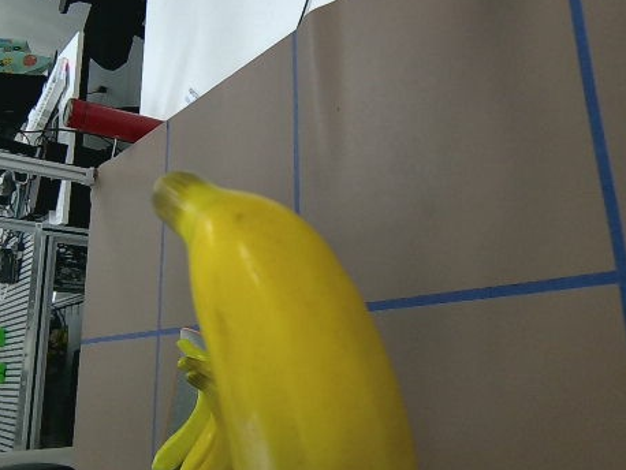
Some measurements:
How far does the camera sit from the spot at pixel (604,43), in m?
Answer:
Roughly 0.522 m.
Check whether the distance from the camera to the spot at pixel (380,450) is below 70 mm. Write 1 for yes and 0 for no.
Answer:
0
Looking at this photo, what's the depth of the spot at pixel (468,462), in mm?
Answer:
I'd say 581 mm.
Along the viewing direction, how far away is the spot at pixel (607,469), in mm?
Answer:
It's 487 mm away.
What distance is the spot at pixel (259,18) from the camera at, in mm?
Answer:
The camera is 1178 mm from the spot at pixel (259,18).
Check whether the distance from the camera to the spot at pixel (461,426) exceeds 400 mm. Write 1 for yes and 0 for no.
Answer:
1
